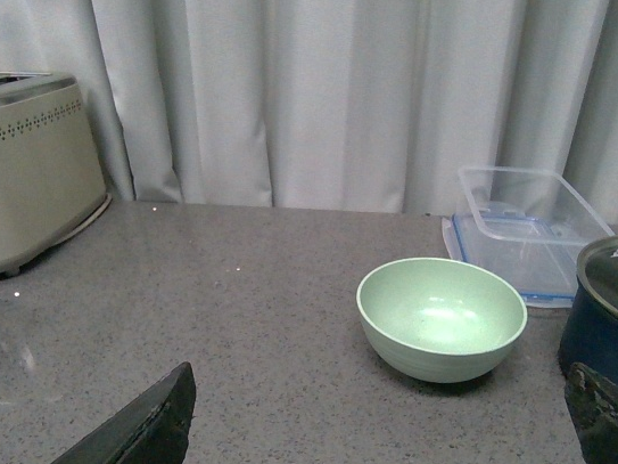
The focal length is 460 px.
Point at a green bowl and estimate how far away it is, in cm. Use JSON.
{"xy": [443, 320], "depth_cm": 42.4}
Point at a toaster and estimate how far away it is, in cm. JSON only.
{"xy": [35, 178], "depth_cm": 52.8}
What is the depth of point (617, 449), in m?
0.083
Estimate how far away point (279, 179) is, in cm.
67.2
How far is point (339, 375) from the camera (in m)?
0.378
